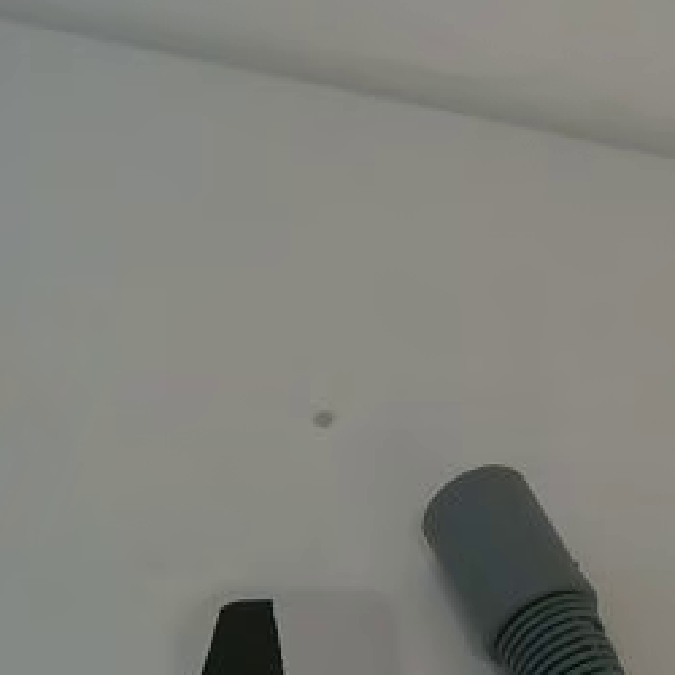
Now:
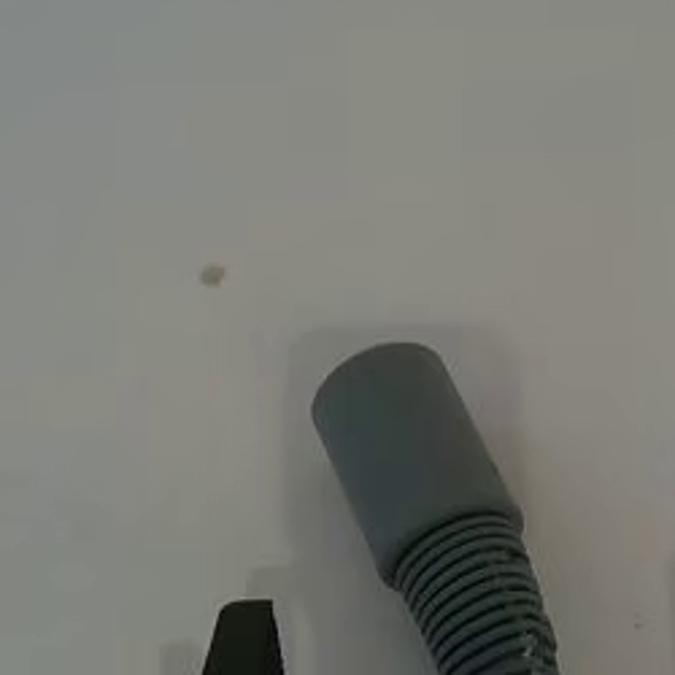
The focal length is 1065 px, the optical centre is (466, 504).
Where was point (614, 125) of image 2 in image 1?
[651, 327]
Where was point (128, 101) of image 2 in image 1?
[253, 284]
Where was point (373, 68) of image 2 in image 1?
[456, 274]
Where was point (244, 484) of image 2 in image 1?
[363, 582]
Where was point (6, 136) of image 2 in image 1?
[149, 304]
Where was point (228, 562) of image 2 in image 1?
[352, 643]
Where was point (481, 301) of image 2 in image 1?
[554, 450]
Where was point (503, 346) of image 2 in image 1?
[574, 485]
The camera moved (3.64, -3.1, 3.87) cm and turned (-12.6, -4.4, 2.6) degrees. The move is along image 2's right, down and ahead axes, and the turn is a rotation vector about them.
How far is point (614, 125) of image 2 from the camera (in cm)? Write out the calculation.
Same point in image 1: (651, 327)
Lens distortion: small
With the camera's turn undone = (651, 327) rotated by (12.6, 4.4, -2.6) degrees = (737, 56)
Shift in x = 737 - 614 = 123 px
Pixels from centre = 737 - 466 = 271 px
Depth = (focal length · move right - pixels from centre · move ahead) / shift = (1065 · 3.64 - 271 · 3.87) / 123 = (3876.6 - 1048.77) / 123 = 2827.83 / 123 = 23.0 cm
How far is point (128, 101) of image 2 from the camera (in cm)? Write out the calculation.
Same point in image 1: (253, 284)
Lens distortion: small
With the camera's turn undone = (253, 284) rotated by (12.6, 4.4, -2.6) degrees = (309, 38)
Shift in x = 309 - 128 = 181 px
Pixels from centre = 309 - 466 = -157 px
Depth = (focal length · move right - pixels from centre · move ahead) / shift = (1065 · 3.64 - (-157) · 3.87) / 181 = (3876.6 - (-607.59)) / 181 = 4484.19 / 181 = 24.8 cm
